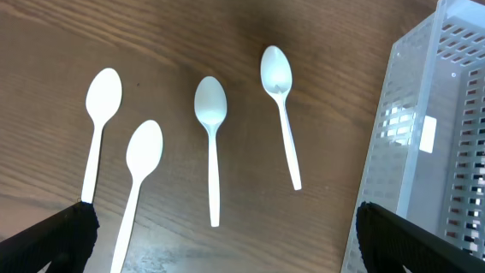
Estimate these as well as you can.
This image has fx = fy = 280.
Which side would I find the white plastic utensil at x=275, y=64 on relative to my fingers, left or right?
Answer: right
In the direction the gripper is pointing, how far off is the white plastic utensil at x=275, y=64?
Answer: ~25.3 cm
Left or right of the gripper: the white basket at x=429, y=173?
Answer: right
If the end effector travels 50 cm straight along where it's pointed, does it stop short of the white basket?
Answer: no
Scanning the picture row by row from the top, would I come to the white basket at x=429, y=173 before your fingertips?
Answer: yes
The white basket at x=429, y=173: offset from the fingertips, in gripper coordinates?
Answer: right 25.2 cm, down 13.4 cm, forward 20.2 cm
